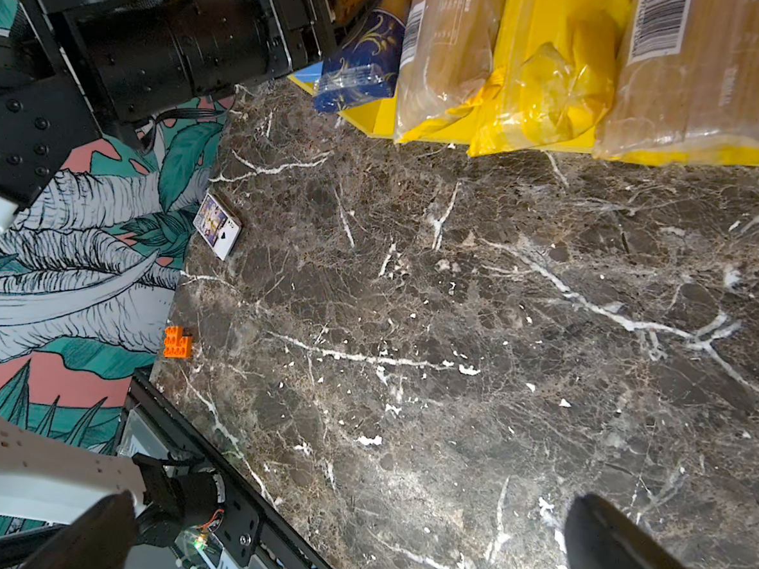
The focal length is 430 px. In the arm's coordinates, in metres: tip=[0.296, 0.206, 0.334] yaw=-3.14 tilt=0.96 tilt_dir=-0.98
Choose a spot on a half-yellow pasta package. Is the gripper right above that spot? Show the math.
Half-yellow pasta package: pixel (547, 98)
Going straight down, the gripper lands at: (603, 438)
Error right in the image ≈ 0.025 m, after correcting for the viewing angle (in raw pixels, the point is left of the landing spot)
Error up in the image ≈ 0.169 m
Image right, in the arm's axes = (cos(yaw), sin(yaw)) = (cos(-3.14), sin(-3.14)) = (-1.000, -0.002)
Image up, in the arm's axes = (-sin(yaw), cos(yaw)) = (0.002, -1.000)
Move = error right × image right + error up × image up = 0.025 × (-1.000, -0.002) + 0.169 × (0.002, -1.000) = (-0.025, -0.169) m
Goal = tip + move = (0.296, 0.206) + (-0.025, -0.169) = (0.271, 0.037) m
Length of the move = √((-0.025)² + (-0.169)²) = 0.171 m
Lined up (within 0.02 m)? 0.171 ≥ 0.02, so no
